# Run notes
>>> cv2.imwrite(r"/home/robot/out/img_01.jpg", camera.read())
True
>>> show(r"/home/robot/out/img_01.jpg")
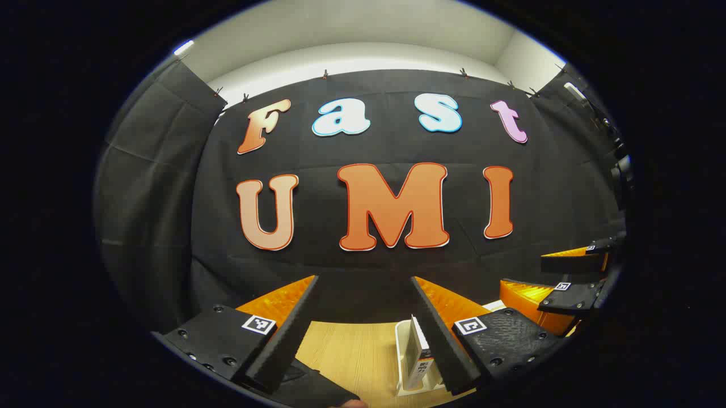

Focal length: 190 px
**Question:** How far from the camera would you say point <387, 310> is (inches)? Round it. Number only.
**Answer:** 23

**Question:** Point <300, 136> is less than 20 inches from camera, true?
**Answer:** No

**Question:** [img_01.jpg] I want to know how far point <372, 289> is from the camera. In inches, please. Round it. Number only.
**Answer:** 23

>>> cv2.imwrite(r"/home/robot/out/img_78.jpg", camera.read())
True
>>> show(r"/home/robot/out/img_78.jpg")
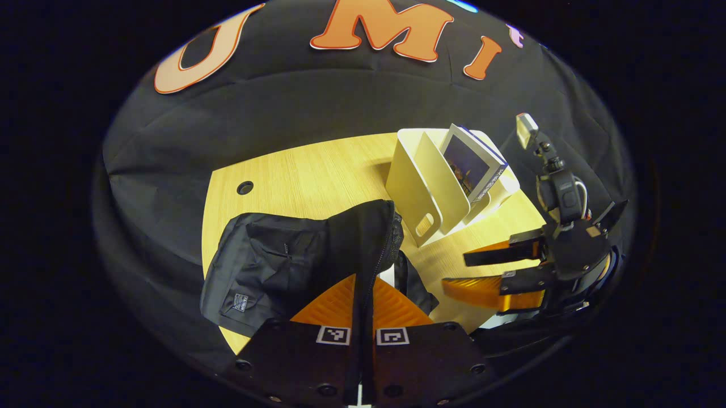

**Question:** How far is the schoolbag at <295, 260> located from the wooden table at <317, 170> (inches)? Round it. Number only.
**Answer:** 12

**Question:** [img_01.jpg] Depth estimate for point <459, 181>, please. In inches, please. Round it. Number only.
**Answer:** 22

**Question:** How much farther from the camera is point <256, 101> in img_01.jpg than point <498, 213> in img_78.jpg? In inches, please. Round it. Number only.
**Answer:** 5

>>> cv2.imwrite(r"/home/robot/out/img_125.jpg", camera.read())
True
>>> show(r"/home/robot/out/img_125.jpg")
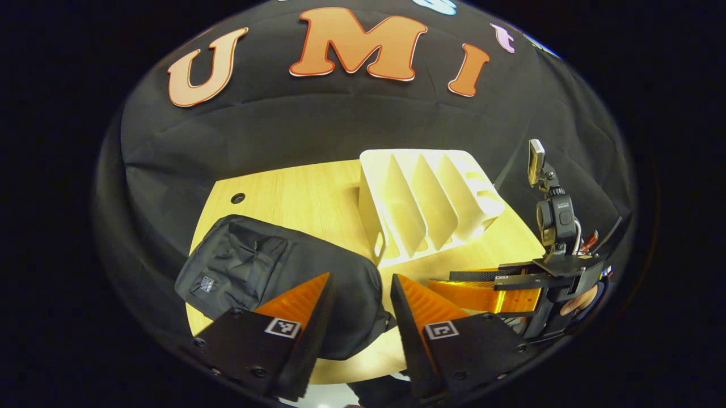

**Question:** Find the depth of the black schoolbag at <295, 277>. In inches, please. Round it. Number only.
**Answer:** 12

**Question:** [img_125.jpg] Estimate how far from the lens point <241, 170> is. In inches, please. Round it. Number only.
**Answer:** 23

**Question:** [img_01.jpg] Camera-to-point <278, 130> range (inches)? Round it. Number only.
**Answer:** 24

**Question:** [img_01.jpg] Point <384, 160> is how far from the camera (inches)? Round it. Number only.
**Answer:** 23

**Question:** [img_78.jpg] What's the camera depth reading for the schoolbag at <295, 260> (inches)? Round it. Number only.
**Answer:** 12

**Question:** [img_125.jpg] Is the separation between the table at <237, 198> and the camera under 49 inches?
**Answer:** Yes

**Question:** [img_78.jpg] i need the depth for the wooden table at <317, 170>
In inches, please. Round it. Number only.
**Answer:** 20

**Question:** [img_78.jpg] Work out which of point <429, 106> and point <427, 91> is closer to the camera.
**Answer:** point <427, 91>

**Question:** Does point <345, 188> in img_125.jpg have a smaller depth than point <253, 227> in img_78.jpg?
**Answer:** No

